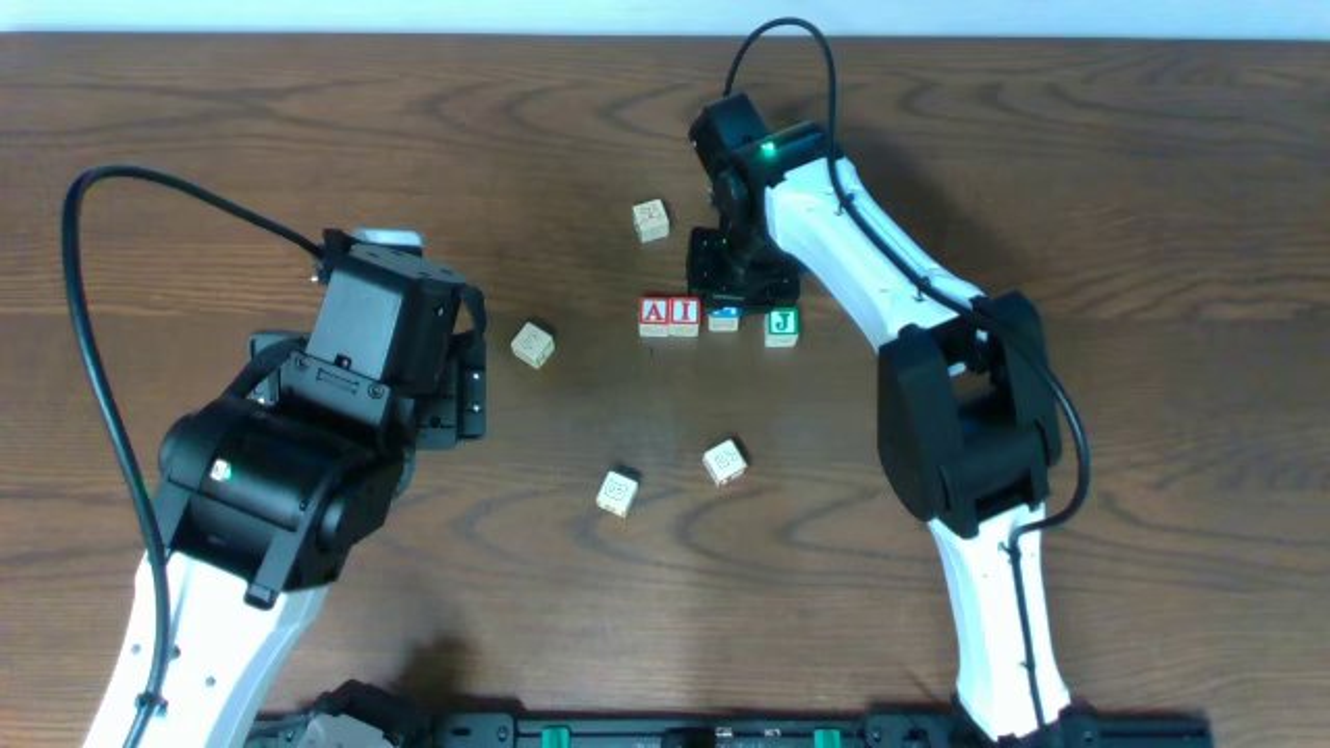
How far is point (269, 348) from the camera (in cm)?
56.0
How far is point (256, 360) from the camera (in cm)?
56.0
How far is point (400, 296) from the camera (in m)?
0.425
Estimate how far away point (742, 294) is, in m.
0.846
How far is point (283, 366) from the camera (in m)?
0.545
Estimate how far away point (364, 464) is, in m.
0.414
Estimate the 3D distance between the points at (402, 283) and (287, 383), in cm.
7.4
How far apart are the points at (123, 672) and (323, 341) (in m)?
0.157
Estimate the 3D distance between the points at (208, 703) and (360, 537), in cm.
8.7
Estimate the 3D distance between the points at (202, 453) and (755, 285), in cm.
53.2
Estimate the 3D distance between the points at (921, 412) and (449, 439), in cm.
28.0
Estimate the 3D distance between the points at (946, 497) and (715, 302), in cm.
34.7
